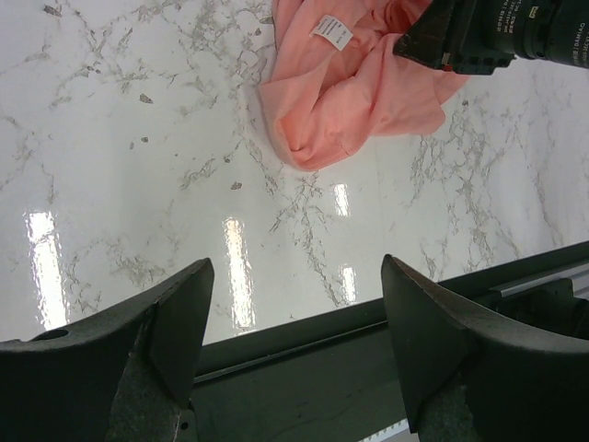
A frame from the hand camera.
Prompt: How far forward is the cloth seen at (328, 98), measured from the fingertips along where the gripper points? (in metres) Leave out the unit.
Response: 0.229

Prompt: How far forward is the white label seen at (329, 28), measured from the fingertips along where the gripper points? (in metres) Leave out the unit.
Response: 0.271

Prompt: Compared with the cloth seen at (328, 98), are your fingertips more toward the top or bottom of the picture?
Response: bottom

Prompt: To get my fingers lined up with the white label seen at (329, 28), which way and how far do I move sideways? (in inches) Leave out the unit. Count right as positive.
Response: 1.2

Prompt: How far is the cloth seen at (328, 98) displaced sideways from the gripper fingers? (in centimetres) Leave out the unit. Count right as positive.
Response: 2.9

